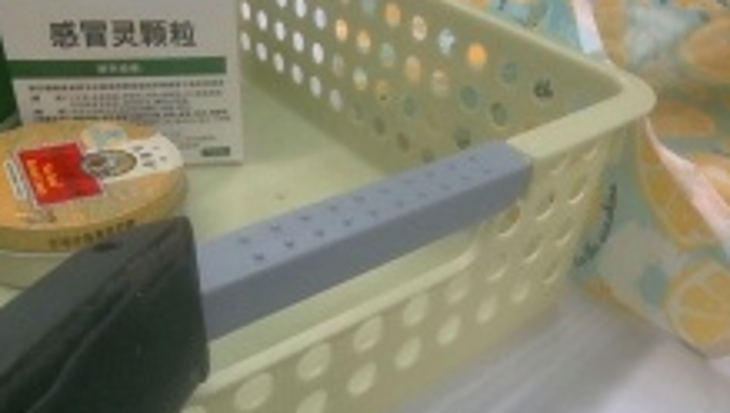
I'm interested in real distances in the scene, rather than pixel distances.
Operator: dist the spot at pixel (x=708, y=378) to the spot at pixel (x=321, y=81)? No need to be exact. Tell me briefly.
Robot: About 197 millimetres.
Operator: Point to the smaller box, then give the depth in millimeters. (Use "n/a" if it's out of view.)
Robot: (x=121, y=24), 264 millimetres
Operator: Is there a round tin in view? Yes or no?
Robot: yes
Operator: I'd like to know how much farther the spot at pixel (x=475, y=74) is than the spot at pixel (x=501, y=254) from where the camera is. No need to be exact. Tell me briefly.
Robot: About 53 millimetres further away.
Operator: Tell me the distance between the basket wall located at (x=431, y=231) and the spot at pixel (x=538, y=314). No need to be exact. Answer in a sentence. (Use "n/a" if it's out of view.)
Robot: The distance is about 105 millimetres.
